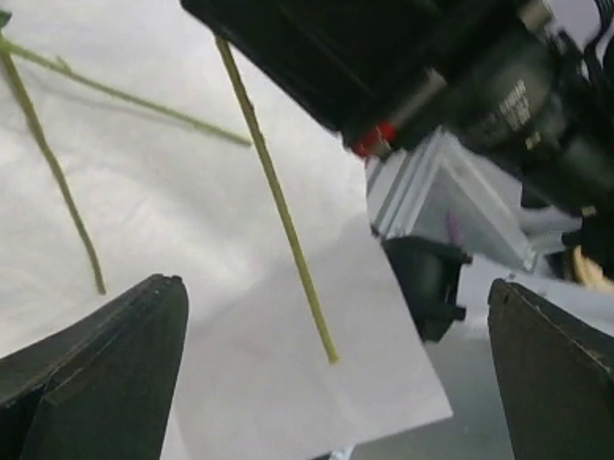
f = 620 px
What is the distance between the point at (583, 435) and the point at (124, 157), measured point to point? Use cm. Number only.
45.6

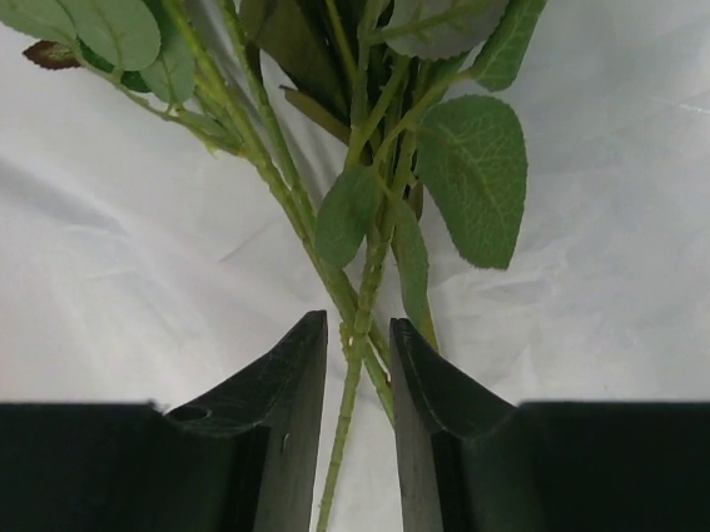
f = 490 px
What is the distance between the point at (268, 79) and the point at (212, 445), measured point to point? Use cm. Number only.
14.6

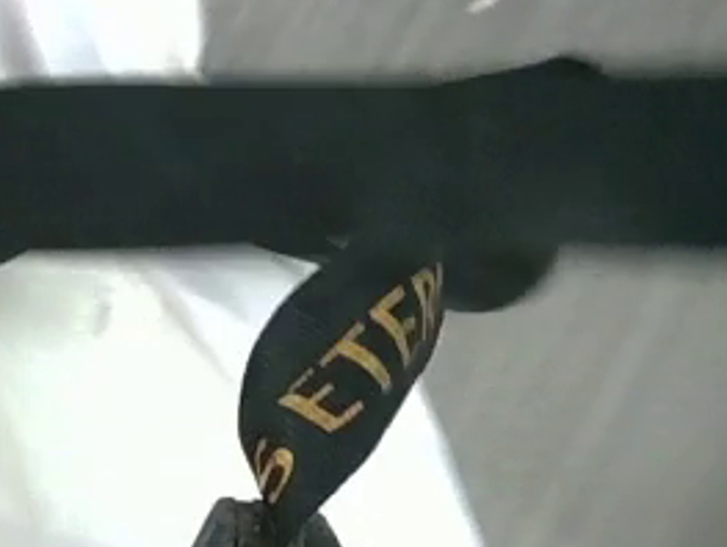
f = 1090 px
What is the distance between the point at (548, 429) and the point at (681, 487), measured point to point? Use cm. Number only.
4.5

